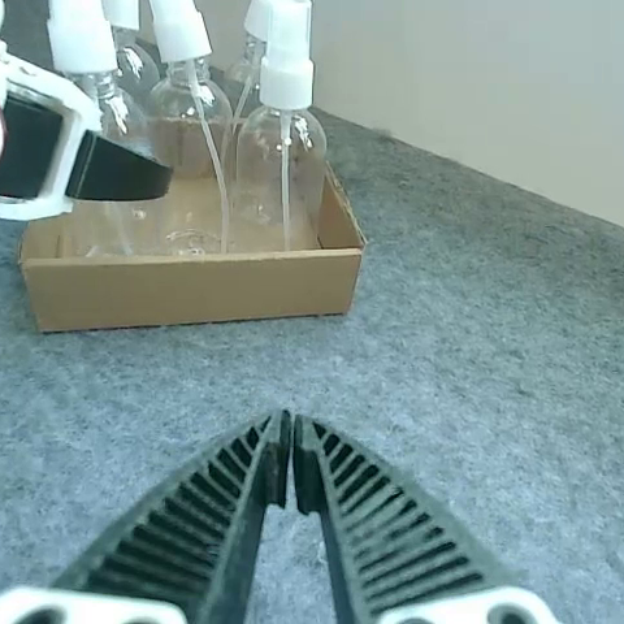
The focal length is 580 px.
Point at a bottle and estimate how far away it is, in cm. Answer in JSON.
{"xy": [282, 139], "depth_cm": 25.7}
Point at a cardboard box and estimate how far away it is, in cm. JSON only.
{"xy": [129, 291], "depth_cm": 26.8}
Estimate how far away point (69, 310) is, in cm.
26.7
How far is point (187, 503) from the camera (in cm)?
9.9
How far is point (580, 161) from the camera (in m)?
0.424
